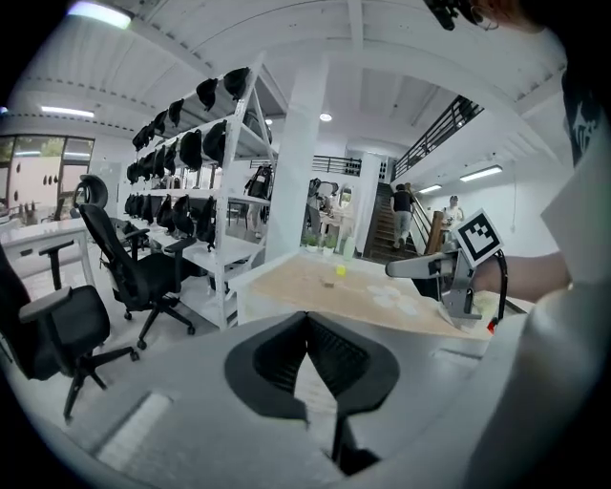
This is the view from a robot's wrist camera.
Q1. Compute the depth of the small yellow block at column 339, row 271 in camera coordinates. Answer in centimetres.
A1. 55 centimetres.

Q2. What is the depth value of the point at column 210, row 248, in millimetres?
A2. 708 millimetres.

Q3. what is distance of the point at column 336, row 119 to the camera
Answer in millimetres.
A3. 4979 millimetres.

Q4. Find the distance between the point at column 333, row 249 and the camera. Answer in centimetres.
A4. 78 centimetres.

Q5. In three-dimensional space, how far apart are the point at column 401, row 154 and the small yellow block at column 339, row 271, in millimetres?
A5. 7199 millimetres.

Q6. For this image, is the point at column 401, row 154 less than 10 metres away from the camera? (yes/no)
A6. Yes.

